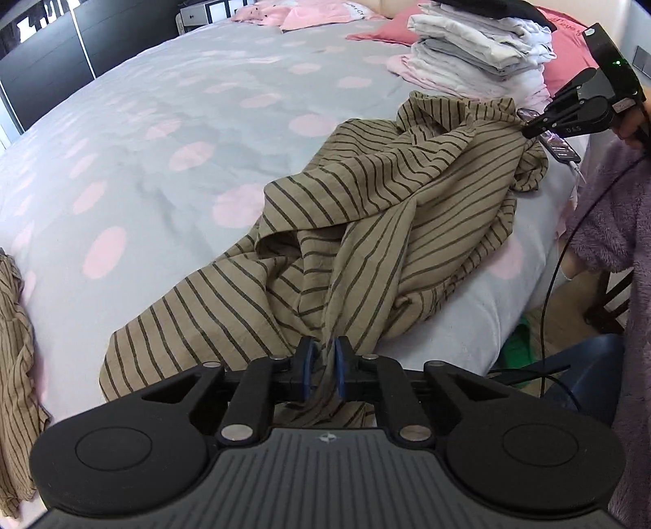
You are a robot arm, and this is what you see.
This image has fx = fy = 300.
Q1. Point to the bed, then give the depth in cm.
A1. (154, 134), 43 cm

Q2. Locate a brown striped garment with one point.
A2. (366, 228)

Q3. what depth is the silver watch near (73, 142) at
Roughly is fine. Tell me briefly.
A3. No silver watch in view, so I can't say.

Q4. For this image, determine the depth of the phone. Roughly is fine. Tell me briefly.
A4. That's 37 cm.

